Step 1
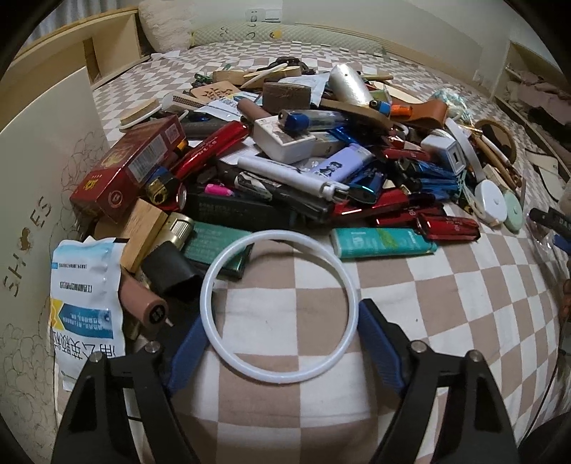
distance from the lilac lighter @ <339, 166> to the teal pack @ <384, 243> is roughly 0.064 meters
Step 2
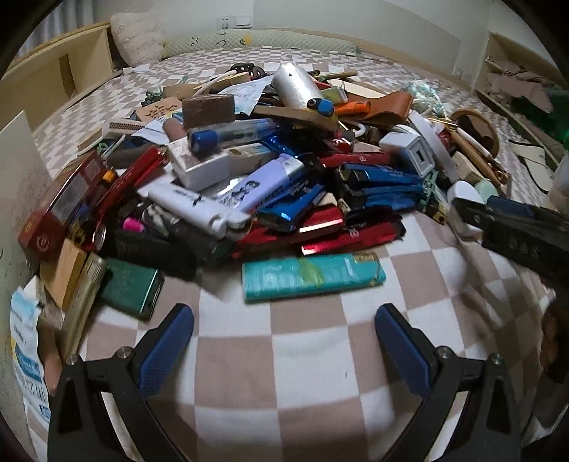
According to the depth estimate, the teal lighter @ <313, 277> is 0.114 meters from the camera.
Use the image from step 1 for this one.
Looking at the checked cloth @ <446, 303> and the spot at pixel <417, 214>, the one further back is the spot at pixel <417, 214>.
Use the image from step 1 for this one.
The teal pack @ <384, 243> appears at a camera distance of 0.133 meters.
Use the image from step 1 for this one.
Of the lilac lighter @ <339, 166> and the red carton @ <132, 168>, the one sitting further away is the lilac lighter.
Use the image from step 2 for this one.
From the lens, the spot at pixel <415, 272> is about 0.124 meters away.
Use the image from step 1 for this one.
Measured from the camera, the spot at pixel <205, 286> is 0.106 meters away.
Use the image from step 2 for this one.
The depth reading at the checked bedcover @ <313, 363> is 0.093 meters.
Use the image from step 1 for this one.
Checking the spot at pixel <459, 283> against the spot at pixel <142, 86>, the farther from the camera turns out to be the spot at pixel <142, 86>.
